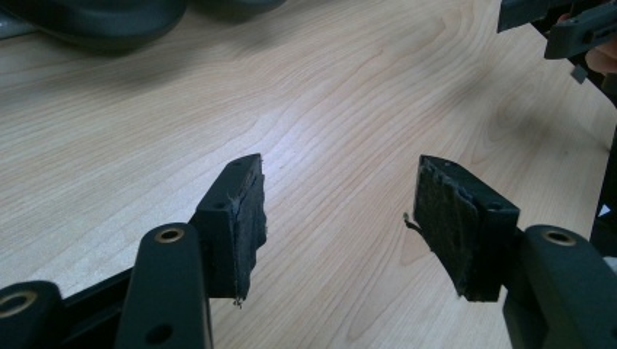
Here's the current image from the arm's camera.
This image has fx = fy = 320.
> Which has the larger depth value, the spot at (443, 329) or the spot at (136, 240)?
The spot at (443, 329)
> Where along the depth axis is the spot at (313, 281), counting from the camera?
17.2 cm
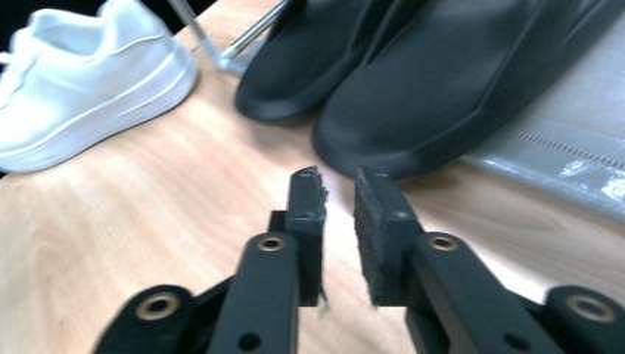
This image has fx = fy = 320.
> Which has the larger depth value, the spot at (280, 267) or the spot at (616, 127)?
The spot at (616, 127)
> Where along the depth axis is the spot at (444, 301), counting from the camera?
5.7 cm
